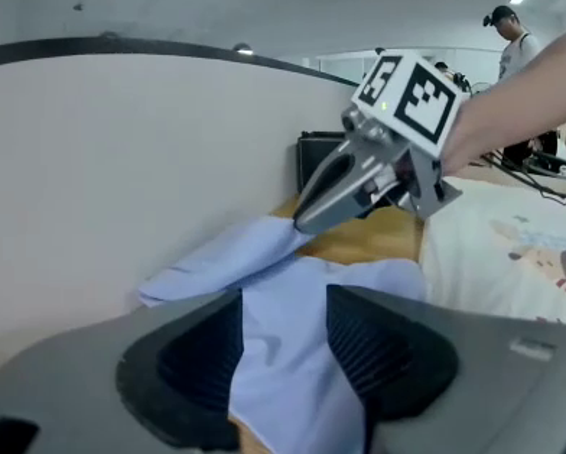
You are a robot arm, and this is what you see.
What's the range from the camera to the spot at pixel (283, 333)? Round it.
~18 cm
Is the spot at pixel (358, 208) nearer the camera than the spot at pixel (251, 33), or is it the reverse?
the spot at pixel (358, 208)
Find the depth of the spot at pixel (184, 287). Round it.
~20 cm
What's the depth of the spot at pixel (279, 232) in this frame? Round it.
~23 cm
